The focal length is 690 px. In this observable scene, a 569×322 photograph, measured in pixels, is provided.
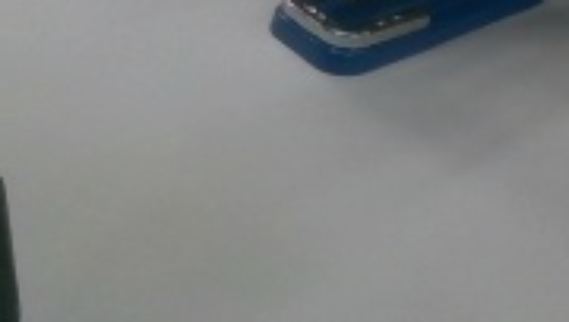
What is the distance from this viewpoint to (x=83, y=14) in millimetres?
316

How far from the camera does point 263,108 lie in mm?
261

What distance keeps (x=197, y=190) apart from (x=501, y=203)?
99mm

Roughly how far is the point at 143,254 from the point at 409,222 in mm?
82

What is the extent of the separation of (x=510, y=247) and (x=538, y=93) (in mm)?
92

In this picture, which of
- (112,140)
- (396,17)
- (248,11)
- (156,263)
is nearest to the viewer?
(156,263)

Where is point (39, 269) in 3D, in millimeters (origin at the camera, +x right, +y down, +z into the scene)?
(-71, 31, 195)

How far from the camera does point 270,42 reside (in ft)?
0.987

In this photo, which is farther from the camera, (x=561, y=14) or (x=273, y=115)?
(x=561, y=14)

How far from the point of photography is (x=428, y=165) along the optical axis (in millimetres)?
239

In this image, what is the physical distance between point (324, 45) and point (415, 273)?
11.5 centimetres

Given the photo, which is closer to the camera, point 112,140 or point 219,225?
point 219,225

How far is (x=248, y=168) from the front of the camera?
0.234 m

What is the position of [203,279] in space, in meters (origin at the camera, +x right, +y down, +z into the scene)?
(-0.023, 0.034, 0.195)

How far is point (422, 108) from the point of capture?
26.5 centimetres

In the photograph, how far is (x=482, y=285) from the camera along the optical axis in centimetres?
19.8

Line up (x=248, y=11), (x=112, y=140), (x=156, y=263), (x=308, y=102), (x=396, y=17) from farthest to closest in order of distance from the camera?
(x=248, y=11) > (x=396, y=17) > (x=308, y=102) > (x=112, y=140) > (x=156, y=263)

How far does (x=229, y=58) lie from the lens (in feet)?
0.948

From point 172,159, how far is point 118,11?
0.115 meters

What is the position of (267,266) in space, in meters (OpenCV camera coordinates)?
(-0.005, 0.031, 0.201)

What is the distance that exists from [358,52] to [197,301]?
133 millimetres

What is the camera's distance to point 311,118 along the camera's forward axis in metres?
0.258

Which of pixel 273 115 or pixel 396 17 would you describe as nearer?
pixel 273 115
